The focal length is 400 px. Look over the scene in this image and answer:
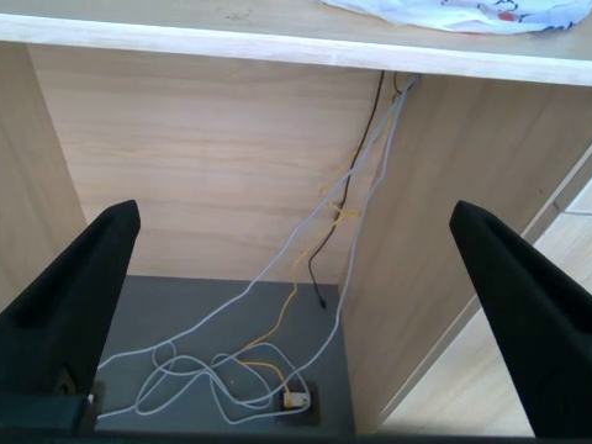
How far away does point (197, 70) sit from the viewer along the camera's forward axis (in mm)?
817

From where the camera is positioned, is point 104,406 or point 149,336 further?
point 149,336

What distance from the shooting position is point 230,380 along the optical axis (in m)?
1.083

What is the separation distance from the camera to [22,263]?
767mm

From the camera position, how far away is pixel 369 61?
0.280m

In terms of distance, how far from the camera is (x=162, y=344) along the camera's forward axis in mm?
1115

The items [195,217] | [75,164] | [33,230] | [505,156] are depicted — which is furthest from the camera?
[195,217]

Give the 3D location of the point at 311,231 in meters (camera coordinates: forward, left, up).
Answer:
(1.138, -0.041, -0.027)

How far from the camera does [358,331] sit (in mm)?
1068

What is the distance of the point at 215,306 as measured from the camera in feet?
3.981

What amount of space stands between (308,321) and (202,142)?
602 millimetres

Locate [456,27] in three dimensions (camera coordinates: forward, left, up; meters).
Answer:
(0.336, -0.125, 0.152)

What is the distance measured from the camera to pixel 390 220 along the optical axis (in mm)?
903

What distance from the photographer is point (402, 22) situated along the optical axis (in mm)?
329

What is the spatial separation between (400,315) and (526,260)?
2.460 ft

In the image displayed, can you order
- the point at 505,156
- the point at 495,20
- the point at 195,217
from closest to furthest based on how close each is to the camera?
the point at 495,20, the point at 505,156, the point at 195,217

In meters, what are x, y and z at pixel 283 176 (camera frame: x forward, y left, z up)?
(1.011, 0.032, 0.107)

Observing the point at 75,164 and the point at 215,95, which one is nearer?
the point at 215,95

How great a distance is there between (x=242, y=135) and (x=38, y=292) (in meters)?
0.864

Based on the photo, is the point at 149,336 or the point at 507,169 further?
the point at 149,336

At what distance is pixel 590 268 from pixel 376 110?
1.648 feet

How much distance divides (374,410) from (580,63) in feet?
2.737

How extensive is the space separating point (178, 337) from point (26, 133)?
0.643 metres
